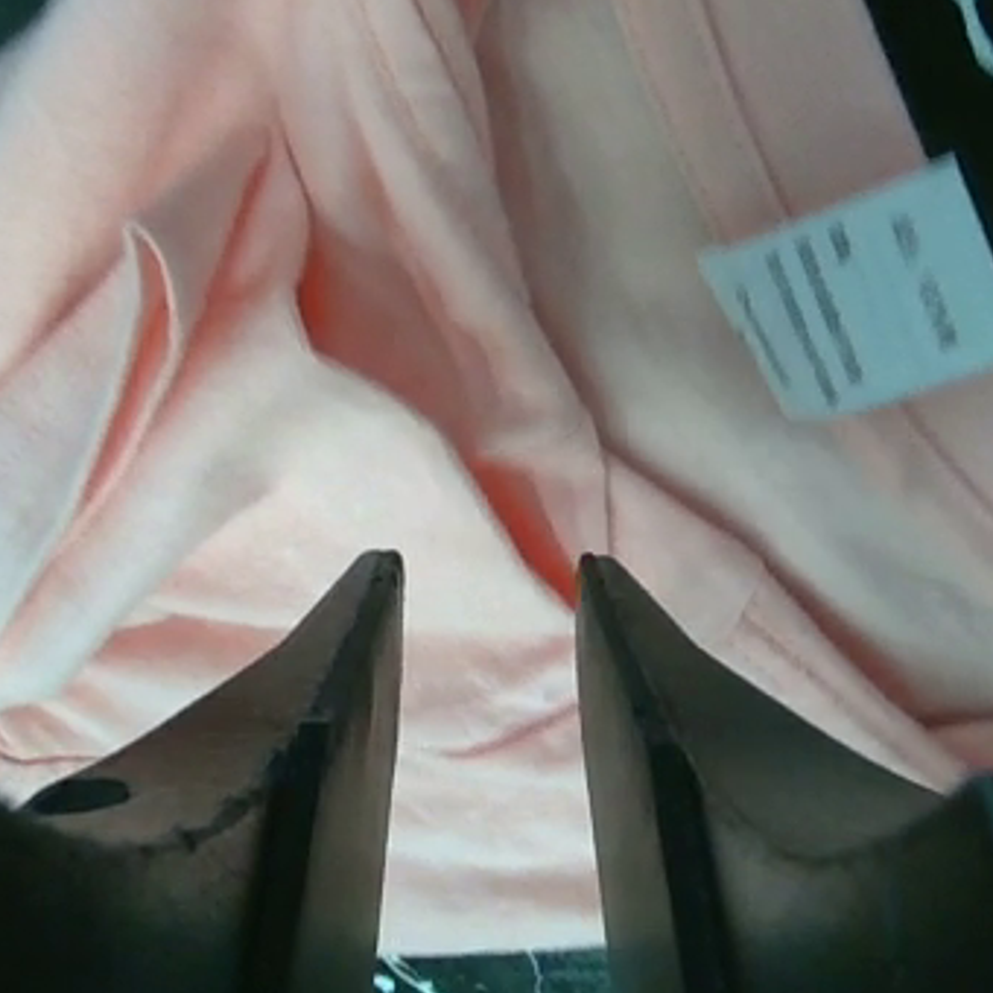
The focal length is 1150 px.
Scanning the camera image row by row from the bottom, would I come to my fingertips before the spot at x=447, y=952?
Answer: No.
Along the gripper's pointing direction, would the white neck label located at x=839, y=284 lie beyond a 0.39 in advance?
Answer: yes
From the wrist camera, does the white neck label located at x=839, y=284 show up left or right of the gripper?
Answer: It's right for the white neck label located at x=839, y=284.
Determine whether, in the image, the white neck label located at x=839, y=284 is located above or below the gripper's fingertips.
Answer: The white neck label located at x=839, y=284 appears above the gripper's fingertips in the image.
